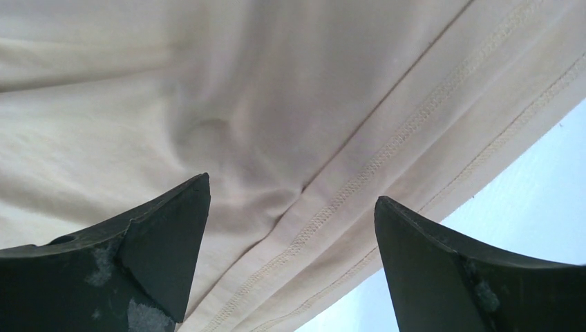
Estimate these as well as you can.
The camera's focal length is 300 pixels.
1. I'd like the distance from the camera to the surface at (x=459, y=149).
I'd say 16.9 cm.
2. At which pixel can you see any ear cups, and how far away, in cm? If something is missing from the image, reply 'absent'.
absent
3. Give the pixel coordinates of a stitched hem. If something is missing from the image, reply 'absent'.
(x=387, y=152)
